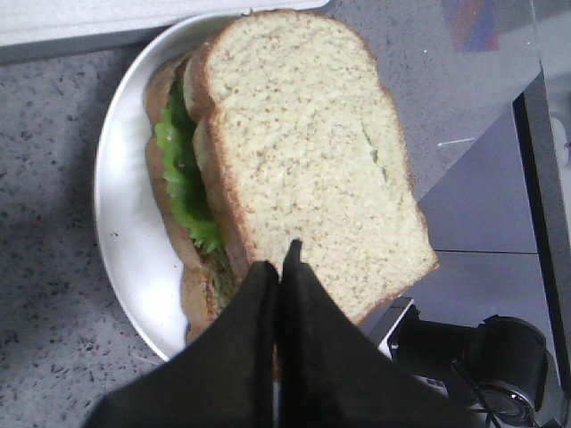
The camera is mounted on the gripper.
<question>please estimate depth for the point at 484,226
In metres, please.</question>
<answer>Estimated at 1.012 m.</answer>
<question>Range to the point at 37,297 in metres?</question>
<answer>I'd estimate 0.161 m.</answer>
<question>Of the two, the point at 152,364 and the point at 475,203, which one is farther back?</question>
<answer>The farther one is the point at 475,203.</answer>
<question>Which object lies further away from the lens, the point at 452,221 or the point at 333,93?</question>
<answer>Probably the point at 452,221.</answer>
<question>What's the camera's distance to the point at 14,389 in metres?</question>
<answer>0.153 m or so.</answer>
